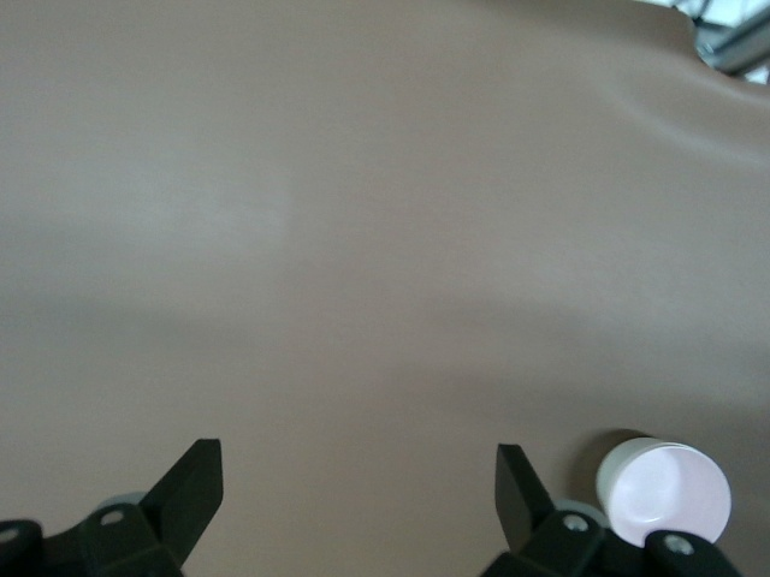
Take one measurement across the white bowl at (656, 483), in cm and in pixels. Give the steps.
Real size ≈ 12.8 cm
Opposite edges: (598, 495), (728, 486)
Size in the image = √((728 − 598)² + (495 − 486)²) = 130 px
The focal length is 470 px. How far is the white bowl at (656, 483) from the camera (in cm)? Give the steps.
Depth = focal length × real size / size in the image = 470 × 12.8 / 130 = 46.3 cm
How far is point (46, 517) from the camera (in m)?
0.485
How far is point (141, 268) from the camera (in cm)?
47.1
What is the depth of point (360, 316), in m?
0.482
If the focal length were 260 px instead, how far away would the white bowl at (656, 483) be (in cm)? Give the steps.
Depth = focal length × real size / size in the image = 260 × 12.8 / 130 = 25.6 cm
